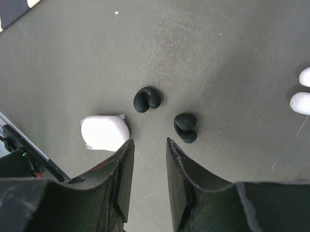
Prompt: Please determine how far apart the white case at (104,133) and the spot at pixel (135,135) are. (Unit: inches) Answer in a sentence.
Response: It's about 1.3in.

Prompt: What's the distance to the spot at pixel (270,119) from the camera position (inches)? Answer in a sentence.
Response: That's 5.2in.

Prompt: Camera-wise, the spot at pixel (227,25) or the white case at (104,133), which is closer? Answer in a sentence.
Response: The spot at pixel (227,25) is the nearer one.

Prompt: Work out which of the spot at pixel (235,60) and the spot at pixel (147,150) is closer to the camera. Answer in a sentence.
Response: The spot at pixel (235,60) is closer.

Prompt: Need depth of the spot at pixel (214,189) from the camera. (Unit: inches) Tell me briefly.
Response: Roughly 2.4in from the viewpoint.

